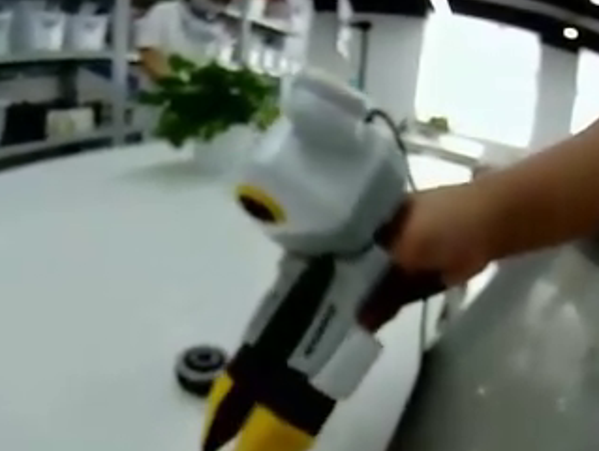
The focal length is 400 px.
Prompt: Need depth of the point at (485, 307) from the camera.
Response: roughly 0.342 meters

Prompt: From the camera, how far is the point at (297, 232)?
Response: roughly 0.187 meters

Prompt: How big is the depth gap between the point at (507, 96) and the point at (68, 179)?
Response: roughly 3.672 meters

Prompt: I'd like the distance from the camera to the point at (472, 333).
Response: roughly 0.331 meters

Prompt: Given 0.5 meters, is the point at (183, 414) nearer the camera than that? Write 1 for yes and 0 for no.
Response: 1

